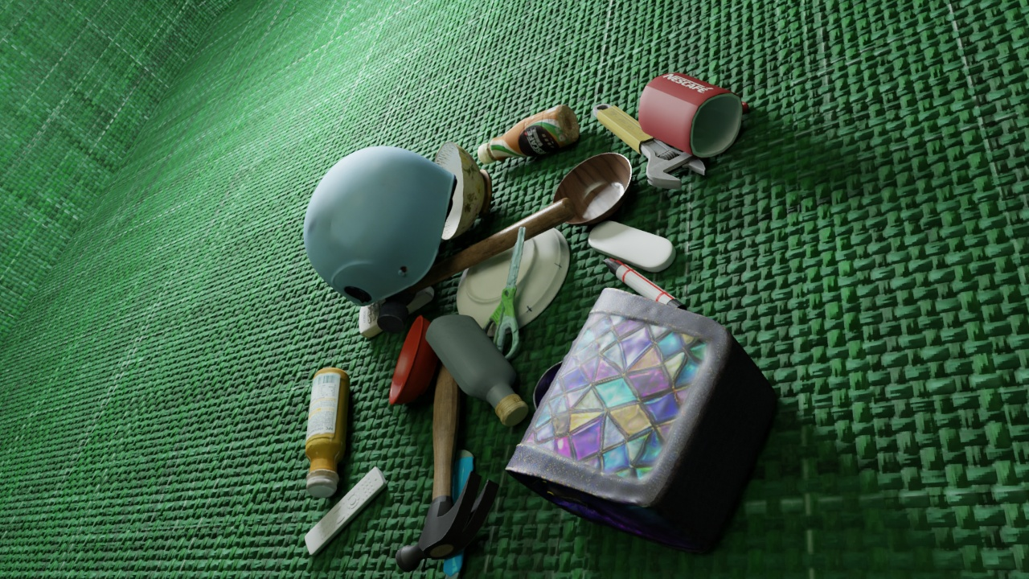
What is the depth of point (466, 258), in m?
0.978
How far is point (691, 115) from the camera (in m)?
0.878
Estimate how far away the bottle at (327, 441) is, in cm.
101.3
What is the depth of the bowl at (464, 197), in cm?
111.6
